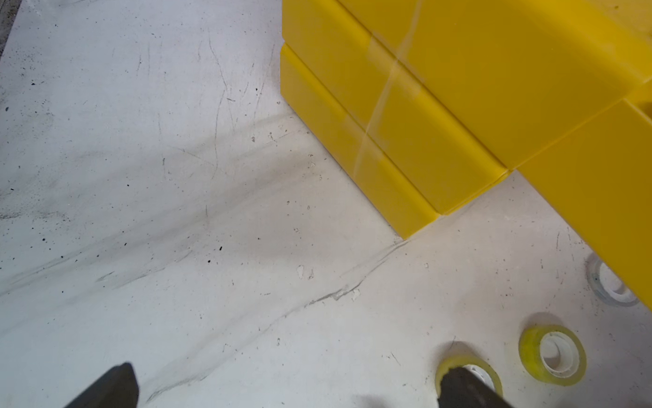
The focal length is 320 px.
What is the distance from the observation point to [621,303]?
33.6cm

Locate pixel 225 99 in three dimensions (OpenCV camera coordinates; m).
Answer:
(-0.117, -0.112, 0.353)

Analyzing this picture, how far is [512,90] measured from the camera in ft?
0.513

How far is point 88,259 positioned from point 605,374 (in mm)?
485

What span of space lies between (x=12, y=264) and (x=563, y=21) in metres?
0.417

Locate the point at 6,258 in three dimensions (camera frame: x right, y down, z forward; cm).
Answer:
(-29.7, 4.7, 26.4)

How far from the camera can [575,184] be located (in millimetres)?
164

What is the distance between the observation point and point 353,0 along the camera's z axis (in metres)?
0.198

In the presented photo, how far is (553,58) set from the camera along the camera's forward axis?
13.6 centimetres

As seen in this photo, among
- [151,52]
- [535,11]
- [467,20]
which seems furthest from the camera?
[151,52]

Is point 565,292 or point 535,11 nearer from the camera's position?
point 535,11

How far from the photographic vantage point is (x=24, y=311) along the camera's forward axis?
0.252 metres

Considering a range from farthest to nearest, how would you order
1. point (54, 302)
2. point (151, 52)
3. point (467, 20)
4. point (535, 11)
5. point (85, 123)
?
point (151, 52)
point (85, 123)
point (54, 302)
point (467, 20)
point (535, 11)

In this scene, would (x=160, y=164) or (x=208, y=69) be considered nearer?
(x=160, y=164)

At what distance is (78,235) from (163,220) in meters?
0.080

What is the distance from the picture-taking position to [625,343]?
1.082ft

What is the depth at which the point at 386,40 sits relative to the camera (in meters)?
0.196

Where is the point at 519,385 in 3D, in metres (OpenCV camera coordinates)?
(0.169, 0.150, 0.300)

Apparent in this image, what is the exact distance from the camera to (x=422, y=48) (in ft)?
0.591

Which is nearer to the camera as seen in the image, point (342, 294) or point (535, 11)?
point (535, 11)

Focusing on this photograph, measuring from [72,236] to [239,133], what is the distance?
0.189 meters

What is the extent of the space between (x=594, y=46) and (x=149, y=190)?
1.088ft

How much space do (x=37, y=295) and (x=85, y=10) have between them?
0.326 metres
